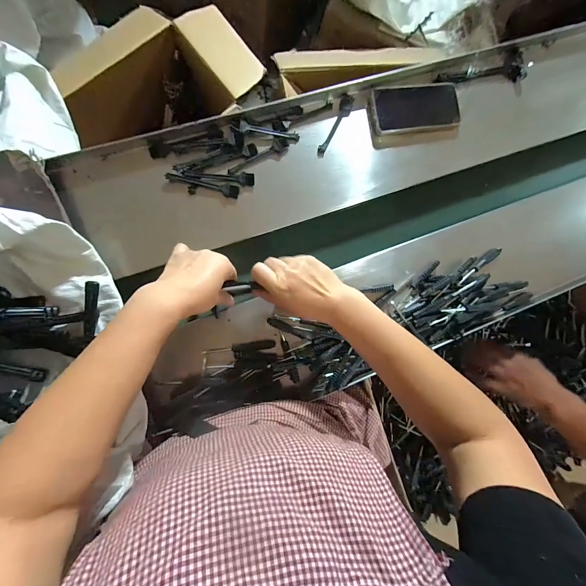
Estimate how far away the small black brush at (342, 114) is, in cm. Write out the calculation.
Opposite edges: (350, 95), (321, 158)
Real size parallel to the image plane ≈ 11.5 cm
Size in the image = √((350 − 321)² + (158 − 95)²) = 69 px
Focal length ≈ 300 px
Distance = focal length × real size ÷ size in the image = 300 × 11.5 ÷ 69 = 50.0 cm
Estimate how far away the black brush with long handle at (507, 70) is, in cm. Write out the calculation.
Opposite edges: (433, 82), (522, 51)
Real size parallel to the image plane ≈ 16.7 cm
Size in the image = √((522 − 433)² + (82 − 51)²) = 94 px
Distance = focal length × real size ÷ size in the image = 300 × 16.7 ÷ 94 = 53.3 cm
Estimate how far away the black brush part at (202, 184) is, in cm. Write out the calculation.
Opposite edges: (167, 180), (239, 191)
Real size parallel to the image plane ≈ 11.2 cm
Size in the image = √((239 − 167)² + (191 − 180)²) = 73 px
Distance = focal length × real size ÷ size in the image = 300 × 11.2 ÷ 73 = 46.0 cm
